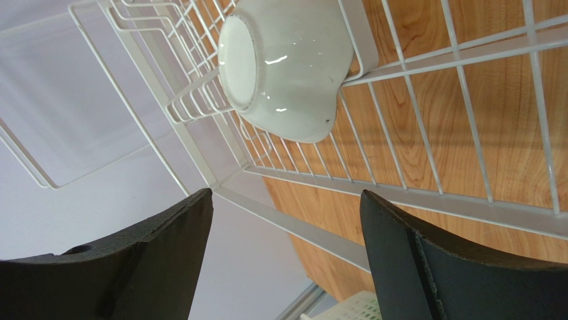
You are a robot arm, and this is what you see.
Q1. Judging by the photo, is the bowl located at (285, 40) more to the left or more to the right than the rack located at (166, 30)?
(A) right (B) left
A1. (A) right

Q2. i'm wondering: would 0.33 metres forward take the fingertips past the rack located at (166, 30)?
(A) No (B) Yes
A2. (B) Yes

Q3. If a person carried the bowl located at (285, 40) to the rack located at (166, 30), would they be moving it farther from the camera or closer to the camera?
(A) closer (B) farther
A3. (B) farther

